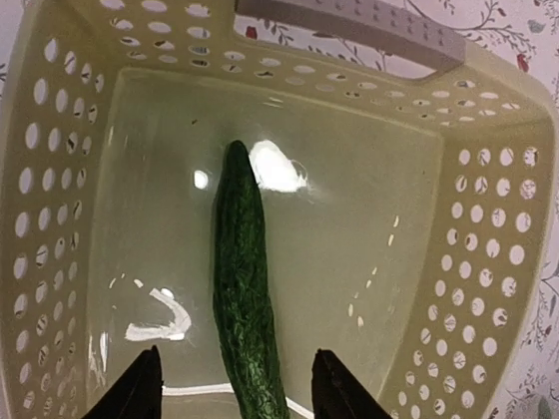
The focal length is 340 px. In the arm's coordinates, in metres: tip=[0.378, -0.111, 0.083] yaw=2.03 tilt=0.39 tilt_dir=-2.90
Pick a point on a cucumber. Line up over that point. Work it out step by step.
Cucumber: at (243, 310)
Where the gripper would land: (227, 301)
Error right in the image ≈ 0.008 m
Error up in the image ≈ -0.004 m
Image right, in the arm's axes = (cos(yaw), sin(yaw)) = (cos(2.03), sin(2.03)) = (-0.443, 0.896)
Image up, in the arm's axes = (-sin(yaw), cos(yaw)) = (-0.896, -0.443)
Move = error right × image right + error up × image up = 0.008 × (-0.443, 0.896) + (-0.004) × (-0.896, -0.443) = (0.000, 0.009) m
Goal = tip + move = (0.378, -0.111) + (0.000, 0.009) = (0.378, -0.102) m
Length of the move = √(0.000² + 0.009²) = 0.009 m
Lined up before moving (within 0.02 m)? 0.009 < 0.02, so yes
